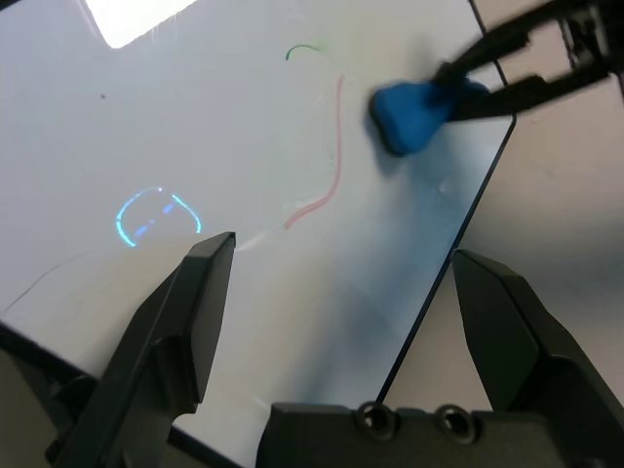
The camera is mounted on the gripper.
between the surface at 273,67 and the surface at 168,160 which is further from camera The surface at 273,67 lies farther out.
How far does the surface at 221,61 sit from the surface at 168,160? It's about 2.4 in.
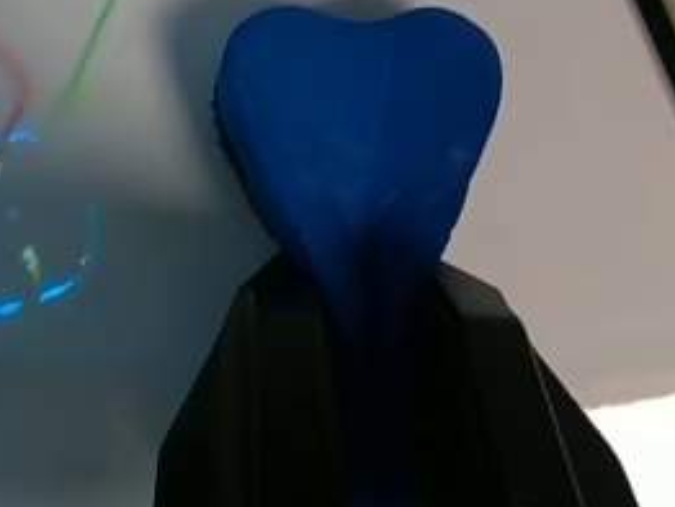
between the surface at 426,245 and the surface at 145,276 which is further from camera The surface at 145,276 lies farther out.
How far does the surface at 521,243 sit from the surface at 658,446? It's about 1.9 in.
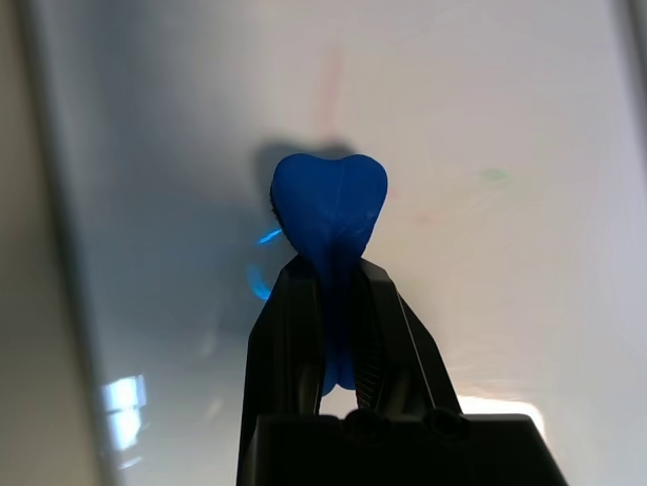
between the blue eraser at 328,207 and the surface at 377,392 which is further from camera The blue eraser at 328,207 lies farther out.
How far does the surface at 368,282 sit from the blue eraser at 328,207? It's about 1.2 in.
